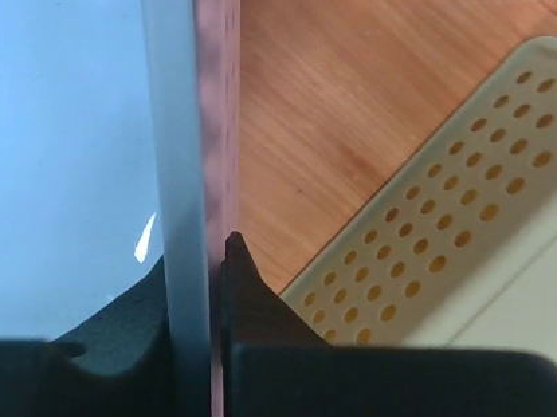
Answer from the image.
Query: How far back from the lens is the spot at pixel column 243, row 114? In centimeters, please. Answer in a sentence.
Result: The distance between the lens and the spot at pixel column 243, row 114 is 27.0 centimeters.
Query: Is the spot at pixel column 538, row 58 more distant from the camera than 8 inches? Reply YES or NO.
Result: YES
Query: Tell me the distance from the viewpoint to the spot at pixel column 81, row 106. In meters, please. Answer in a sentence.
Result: Looking through the camera, the spot at pixel column 81, row 106 is about 0.185 meters away.
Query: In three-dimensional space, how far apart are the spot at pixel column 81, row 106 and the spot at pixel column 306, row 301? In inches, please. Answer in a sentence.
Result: The distance of the spot at pixel column 81, row 106 from the spot at pixel column 306, row 301 is about 6.4 inches.
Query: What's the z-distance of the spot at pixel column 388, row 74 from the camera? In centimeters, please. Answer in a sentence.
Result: The spot at pixel column 388, row 74 sits 27.6 centimeters from the camera.
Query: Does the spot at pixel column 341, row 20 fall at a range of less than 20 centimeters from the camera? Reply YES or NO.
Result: NO
